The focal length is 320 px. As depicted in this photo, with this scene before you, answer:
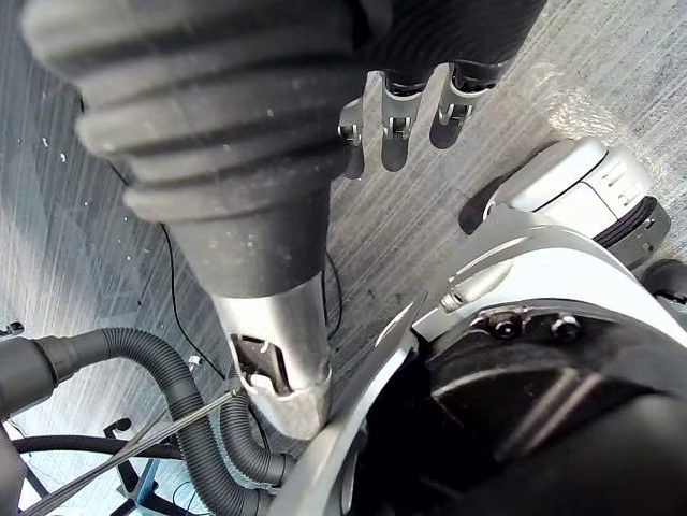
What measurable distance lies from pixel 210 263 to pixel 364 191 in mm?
624

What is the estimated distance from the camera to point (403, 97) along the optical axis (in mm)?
140

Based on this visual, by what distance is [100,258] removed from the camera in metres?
1.058

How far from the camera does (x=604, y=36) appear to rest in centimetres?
47.0

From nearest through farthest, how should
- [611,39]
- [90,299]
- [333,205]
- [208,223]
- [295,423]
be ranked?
1. [208,223]
2. [295,423]
3. [611,39]
4. [333,205]
5. [90,299]

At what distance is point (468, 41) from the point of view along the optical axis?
0.239 ft

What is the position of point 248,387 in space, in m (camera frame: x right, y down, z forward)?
(-0.019, 0.025, 0.071)

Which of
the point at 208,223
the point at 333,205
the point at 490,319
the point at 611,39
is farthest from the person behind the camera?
the point at 333,205

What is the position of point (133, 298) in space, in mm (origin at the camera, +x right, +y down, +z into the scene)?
(-639, 89, 1027)

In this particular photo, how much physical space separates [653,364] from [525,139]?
21.92 inches

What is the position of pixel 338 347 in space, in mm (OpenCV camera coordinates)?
(5, 184, 772)

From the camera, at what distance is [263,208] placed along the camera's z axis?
0.052m

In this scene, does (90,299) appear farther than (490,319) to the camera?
Yes

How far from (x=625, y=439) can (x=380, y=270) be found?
618 mm

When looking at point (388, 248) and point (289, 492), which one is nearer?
point (289, 492)

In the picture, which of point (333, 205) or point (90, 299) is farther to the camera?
point (90, 299)

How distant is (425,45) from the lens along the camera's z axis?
0.069m

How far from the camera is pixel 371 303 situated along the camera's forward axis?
713mm

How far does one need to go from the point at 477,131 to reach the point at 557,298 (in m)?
0.538

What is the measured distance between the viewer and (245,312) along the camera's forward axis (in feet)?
0.199

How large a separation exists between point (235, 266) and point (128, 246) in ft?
3.689

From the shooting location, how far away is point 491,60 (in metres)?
0.083

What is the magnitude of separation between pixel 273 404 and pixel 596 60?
2.182ft
